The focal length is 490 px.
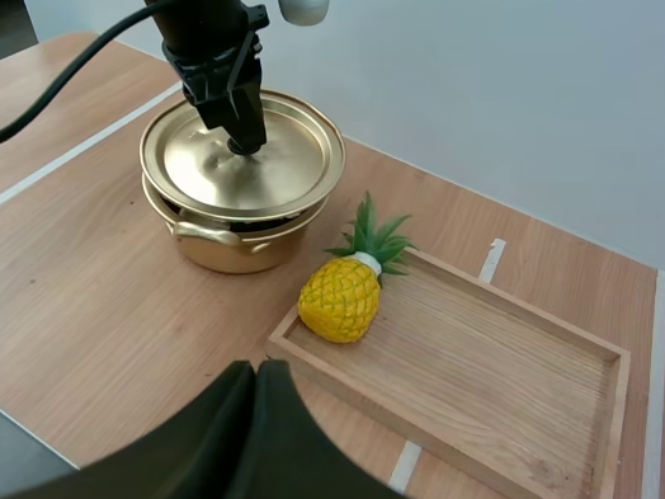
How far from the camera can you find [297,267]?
465 millimetres

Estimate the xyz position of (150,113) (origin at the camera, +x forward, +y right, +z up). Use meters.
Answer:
(0.595, -0.224, 0.167)

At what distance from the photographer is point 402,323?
0.427 meters

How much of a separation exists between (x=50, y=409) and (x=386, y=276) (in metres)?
0.292

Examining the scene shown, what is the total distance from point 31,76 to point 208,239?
1.458 ft

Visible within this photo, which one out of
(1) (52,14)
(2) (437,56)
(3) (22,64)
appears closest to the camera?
(2) (437,56)

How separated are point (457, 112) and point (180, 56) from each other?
0.315 metres

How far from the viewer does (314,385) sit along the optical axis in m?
0.386

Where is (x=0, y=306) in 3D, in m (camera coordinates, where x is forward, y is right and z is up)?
(0.392, -0.273, -0.047)

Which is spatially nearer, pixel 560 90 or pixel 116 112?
pixel 560 90

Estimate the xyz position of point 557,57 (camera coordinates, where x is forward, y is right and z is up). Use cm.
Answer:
(44.6, 20.2, 17.2)

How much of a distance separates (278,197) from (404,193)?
208 millimetres

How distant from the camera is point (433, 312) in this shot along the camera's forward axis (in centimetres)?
43.9

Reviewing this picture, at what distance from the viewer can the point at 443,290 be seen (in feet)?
1.500

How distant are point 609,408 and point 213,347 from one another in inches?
12.46

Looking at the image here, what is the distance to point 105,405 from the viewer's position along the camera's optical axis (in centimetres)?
35.1

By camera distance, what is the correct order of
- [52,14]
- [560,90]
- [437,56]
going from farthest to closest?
[52,14] > [437,56] > [560,90]

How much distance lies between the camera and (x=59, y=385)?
1.168ft

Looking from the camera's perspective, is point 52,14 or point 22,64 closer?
point 22,64

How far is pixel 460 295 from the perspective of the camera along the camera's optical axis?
0.456m

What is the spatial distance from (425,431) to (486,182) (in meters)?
0.312

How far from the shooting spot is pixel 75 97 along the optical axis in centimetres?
59.6

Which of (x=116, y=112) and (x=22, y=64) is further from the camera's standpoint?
(x=22, y=64)
